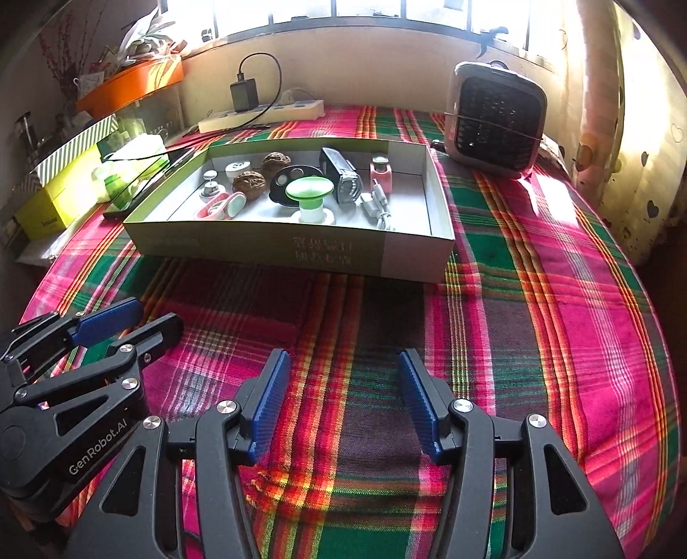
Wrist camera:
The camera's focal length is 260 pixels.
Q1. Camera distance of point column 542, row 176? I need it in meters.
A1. 0.286

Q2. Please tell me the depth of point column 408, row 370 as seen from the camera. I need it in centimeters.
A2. 9.9

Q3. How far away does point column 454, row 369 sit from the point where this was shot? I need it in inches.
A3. 4.9

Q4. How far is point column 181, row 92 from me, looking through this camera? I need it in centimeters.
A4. 43.5

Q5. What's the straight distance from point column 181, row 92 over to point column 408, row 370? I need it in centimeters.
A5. 75.6

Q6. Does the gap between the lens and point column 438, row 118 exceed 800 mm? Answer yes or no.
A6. no

